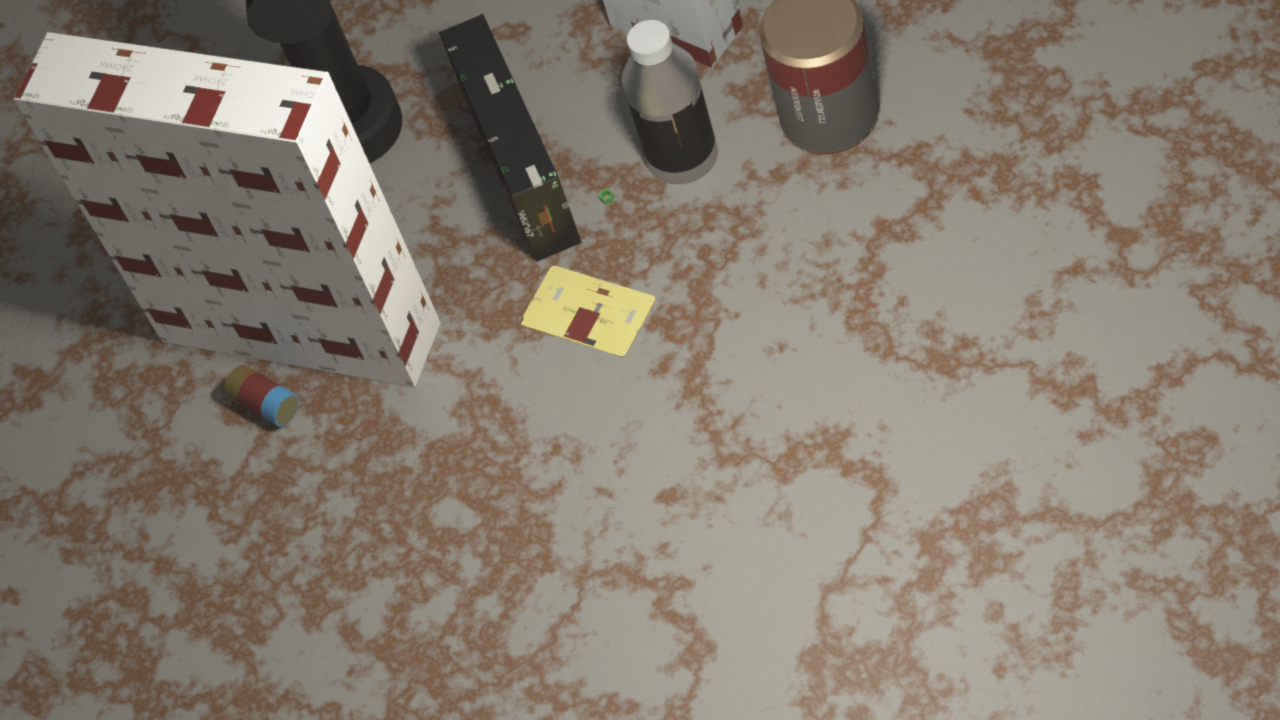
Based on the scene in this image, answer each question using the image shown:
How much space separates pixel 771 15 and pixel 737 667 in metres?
0.470

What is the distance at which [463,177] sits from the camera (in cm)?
208.3

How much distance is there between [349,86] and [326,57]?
0.138ft

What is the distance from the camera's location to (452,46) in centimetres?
204.2

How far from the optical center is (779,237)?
2002 millimetres

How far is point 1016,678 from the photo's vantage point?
5.860ft

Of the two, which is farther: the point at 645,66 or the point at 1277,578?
the point at 645,66

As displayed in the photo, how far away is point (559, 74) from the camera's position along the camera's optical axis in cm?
211.8

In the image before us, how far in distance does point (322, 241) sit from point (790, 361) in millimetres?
342

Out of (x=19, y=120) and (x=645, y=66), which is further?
(x=19, y=120)

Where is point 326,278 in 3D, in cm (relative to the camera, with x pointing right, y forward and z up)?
(-21.3, 188.7, 5.5)

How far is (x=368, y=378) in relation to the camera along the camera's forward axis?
200.1 centimetres

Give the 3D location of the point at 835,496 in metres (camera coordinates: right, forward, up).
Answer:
(0.133, 1.881, -0.093)

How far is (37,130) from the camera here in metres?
1.831

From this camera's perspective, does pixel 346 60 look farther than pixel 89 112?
Yes

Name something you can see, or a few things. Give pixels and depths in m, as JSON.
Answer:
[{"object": "box", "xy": [510, 137], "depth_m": 1.987}]

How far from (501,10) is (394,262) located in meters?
0.325

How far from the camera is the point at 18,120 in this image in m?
2.194
